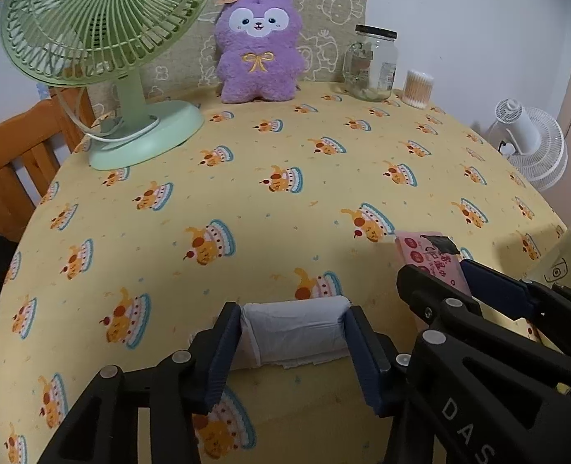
**Question:** Depth estimate for the surface at column 377, row 274, please.
A: 30.0 cm
B: 15.2 cm
**Answer:** B

**Question:** Judge whether the surface at column 241, row 446 lies more than 4 cm away from the camera.
A: Yes
B: No
**Answer:** A

**Question:** Could you tell me how far apart the surface at column 311, row 34 and the surface at column 441, row 80 really are?
A: 35.9 cm
B: 20.6 cm
**Answer:** A

**Question:** Relative to the camera, is the surface at column 293, row 27 farther off than the surface at column 441, row 80?
A: Yes
B: No
**Answer:** B

**Question:** Is the surface at column 311, row 34 out past 58 cm from the camera?
A: Yes
B: No
**Answer:** B

**Question:** Looking at this photo, what's the depth of the surface at column 329, row 165?
A: 23.4 cm
B: 11.9 cm
**Answer:** A

**Question:** What is the distance between the camera and the surface at column 403, row 177?
A: 46.0 cm
B: 11.2 cm
C: 5.5 cm
D: 22.7 cm
**Answer:** D

